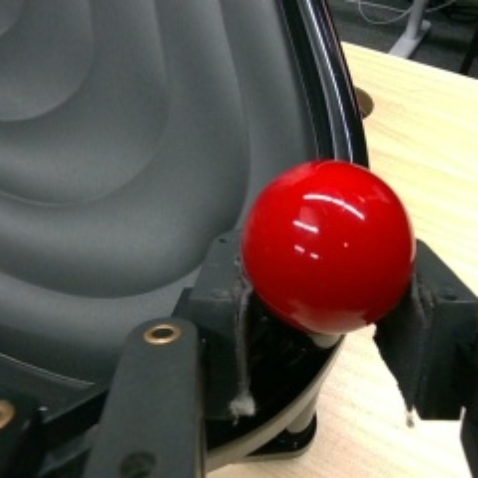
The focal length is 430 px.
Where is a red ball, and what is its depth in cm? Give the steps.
Pixel: (327, 238)
Edge pixels: (241, 247), (413, 247)
Size in pixels = 413 - 241 = 172 px
Real size ~ 3.3 cm
Distance from the camera = focal length * real size / size in pixels = 430 * 3.3 / 172 = 8.2 cm
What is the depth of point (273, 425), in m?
0.090
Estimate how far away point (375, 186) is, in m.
0.084
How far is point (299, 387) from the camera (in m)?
0.093
